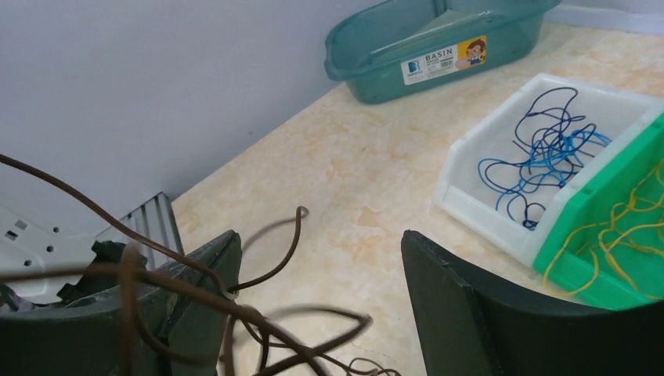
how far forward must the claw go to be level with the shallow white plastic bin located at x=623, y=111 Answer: Roughly 6.9 in ahead of the tips.
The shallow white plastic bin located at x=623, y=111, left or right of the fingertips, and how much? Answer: For the shallow white plastic bin located at x=623, y=111: 10.9 in right.
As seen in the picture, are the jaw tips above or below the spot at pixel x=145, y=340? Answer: The jaw tips appear above the spot at pixel x=145, y=340 in the picture.
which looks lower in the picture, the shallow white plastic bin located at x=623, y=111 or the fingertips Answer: In the picture, the fingertips appear lower than the shallow white plastic bin located at x=623, y=111.
